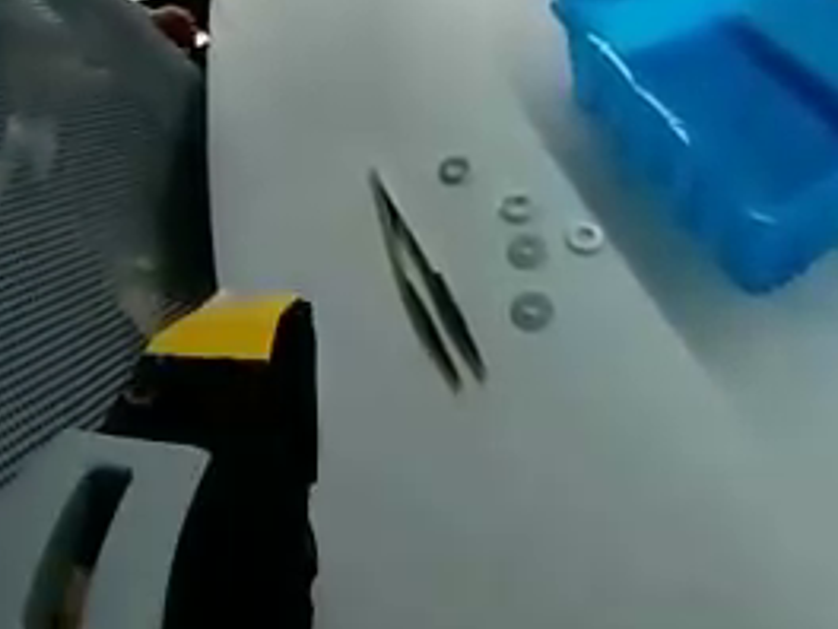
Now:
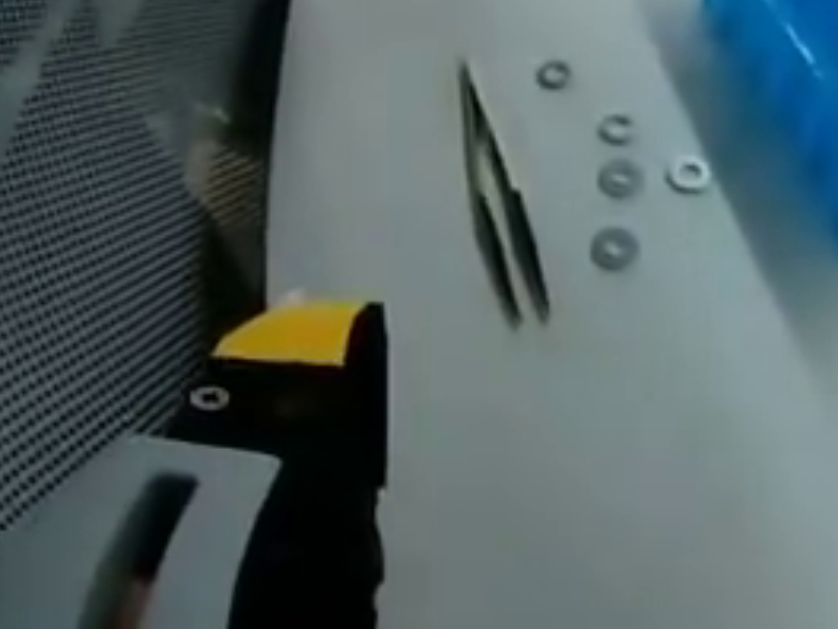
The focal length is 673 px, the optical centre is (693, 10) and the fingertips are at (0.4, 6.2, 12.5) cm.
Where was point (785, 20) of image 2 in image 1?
[645, 89]
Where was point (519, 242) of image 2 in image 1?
[448, 317]
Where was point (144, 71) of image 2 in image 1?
[85, 217]
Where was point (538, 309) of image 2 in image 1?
[474, 372]
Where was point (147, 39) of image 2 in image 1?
[82, 193]
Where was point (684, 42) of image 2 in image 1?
[562, 124]
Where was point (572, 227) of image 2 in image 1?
[492, 297]
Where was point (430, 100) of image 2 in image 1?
[347, 204]
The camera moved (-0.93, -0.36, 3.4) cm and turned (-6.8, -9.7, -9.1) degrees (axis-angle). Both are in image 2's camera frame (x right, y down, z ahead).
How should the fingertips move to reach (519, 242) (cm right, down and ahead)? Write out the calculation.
In image 1: (448, 317)
Lens distortion: too large to triangulate
Depth by eye: about 21.1 cm
Right of the camera: about -5.8 cm
Down from the camera: about 7.8 cm
From the fingertips = (right, down, depth) - fingertips = (-5.8, 7.8, 21.1) - (0.4, 6.2, 12.5) = (-6.2, 1.6, 8.6) cm
If I closed now, would that point be between the fingertips? no
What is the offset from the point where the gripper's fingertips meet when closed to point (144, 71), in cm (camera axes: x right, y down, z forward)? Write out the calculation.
In image 1: (85, 217)
Lens distortion: too large to triangulate
Depth by eye: about 20.6 cm
Right of the camera: about -22.4 cm
Down from the camera: about 2.5 cm
From the fingertips = (right, down, depth) - fingertips = (-22.4, 2.5, 20.6) - (0.4, 6.2, 12.5) = (-22.8, -3.7, 8.1) cm
If I closed now, would that point be between the fingertips? no
